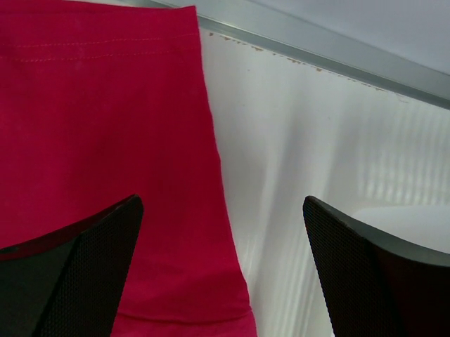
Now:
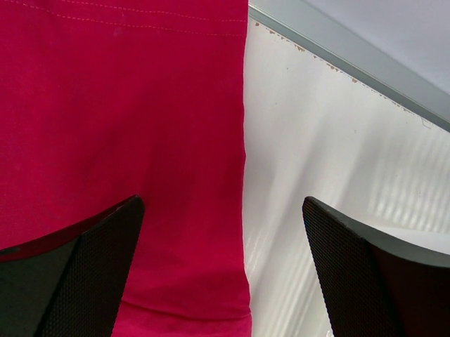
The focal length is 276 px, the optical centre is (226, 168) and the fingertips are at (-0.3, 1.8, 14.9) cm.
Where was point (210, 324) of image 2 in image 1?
[212, 326]
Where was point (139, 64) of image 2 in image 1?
[104, 90]
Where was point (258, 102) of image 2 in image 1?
[225, 106]
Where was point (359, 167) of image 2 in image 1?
[341, 152]
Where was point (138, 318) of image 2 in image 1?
[140, 329]
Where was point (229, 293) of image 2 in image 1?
[227, 294]
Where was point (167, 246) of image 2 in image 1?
[160, 256]
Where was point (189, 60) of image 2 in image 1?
[150, 78]
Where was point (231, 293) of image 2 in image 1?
[229, 294]
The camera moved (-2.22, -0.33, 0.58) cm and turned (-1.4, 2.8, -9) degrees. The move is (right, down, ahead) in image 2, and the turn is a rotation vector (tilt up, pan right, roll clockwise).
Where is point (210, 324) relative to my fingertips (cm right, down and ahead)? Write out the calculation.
In image 1: (212, 326)
Lens distortion: small
Without the rotation = (212, 326) rotated by (1.4, -2.8, 9) degrees = (175, 313)
Disparity in x = 175 − 210 = -35 px
Pixels from centre = 175 − 226 = -51 px
Depth = (focal length × move right − pixels from centre × move ahead) / disparity = (276 × (-2.22) − (-51) × 0.58) / (-35) = (-612.72 − (-29.58)) / (-35) = -583.14 / (-35) = 16.7 cm
Right of the camera = (x − centre x) × depth / focal length = (210 − 226) × 16.7 / 276 = -1.0 cm
Down from the camera = (y − centre y) × depth / focal length = (324 − 168) × 16.7 / 276 = 9.4 cm
Offset = (right, down, depth) − fingertips = (-1.0, 9.4, 16.7) − (-0.3, 1.8, 14.9) = (-0.7, 7.6, 1.8) cm
Between the fingers? no
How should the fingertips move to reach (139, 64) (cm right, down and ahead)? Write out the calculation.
In image 1: (104, 90)
Lens distortion: small
Without the rotation = (104, 90) rotated by (1.4, -2.8, 9) degrees = (101, 61)
Disparity in x = 101 − 139 = -38 px
Pixels from centre = 101 − 226 = -125 px
Depth = (focal length × move right − pixels from centre × move ahead) / disparity = (276 × (-2.22) − (-125) × 0.58) / (-38) = (-612.72 − (-72.5)) / (-38) = -540.22 / (-38) = 14.2 cm
Right of the camera = (x − centre x) × depth / focal length = (139 − 226) × 14.2 / 276 = -4.5 cm
Down from the camera = (y − centre y) × depth / focal length = (64 − 168) × 14.2 / 276 = -5.4 cm
Offset = (right, down, depth) − fingertips = (-4.5, -5.4, 14.2) − (-0.3, 1.8, 14.9) = (-4.2, -7.2, -0.7) cm
Between the fingers? no
